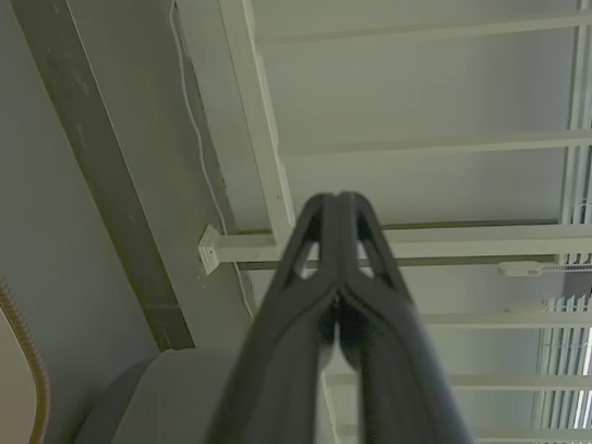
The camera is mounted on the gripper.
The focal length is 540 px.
The point at x=228, y=162 sits 113.9 cm from the camera.
The distance between the camera and the point at x=534, y=11 comes out to 80.1 cm.
The z-distance from the camera to the point at x=238, y=291 is 120.7 cm.
From the lens, the point at x=313, y=51 is about 89.2 cm away.
The picture puts the point at x=52, y=132 at a depth of 72.9 cm.
The estimated depth of the point at x=244, y=82 from the camera is 80.6 cm.
Going straight from the point at x=238, y=291 to the point at x=227, y=244 covers 20.5 cm.
